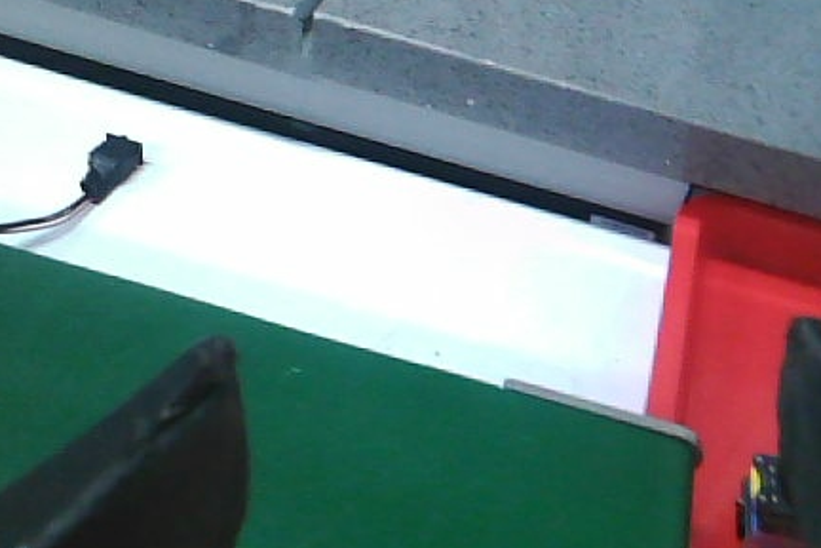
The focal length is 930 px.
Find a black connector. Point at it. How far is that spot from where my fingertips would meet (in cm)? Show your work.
Where the fingertips would meet: at (527, 400), depth ~ 11.7 cm
Black connector: at (114, 160), depth ~ 49.8 cm
Forward = object depth - fingertip depth = 49.8 - 11.7 = 38.1 cm
Right of the fingertips ~ -20.9 cm
Down from the fingertips ~ -2.3 cm
Distance = sqrt(forward**2 + right**2 + down**2) = sqrt(38.1**2 + (-20.9)**2 + (-2.3)**2) = 43.5 cm
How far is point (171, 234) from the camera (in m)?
0.481
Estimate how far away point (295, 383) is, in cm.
34.4
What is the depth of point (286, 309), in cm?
45.7
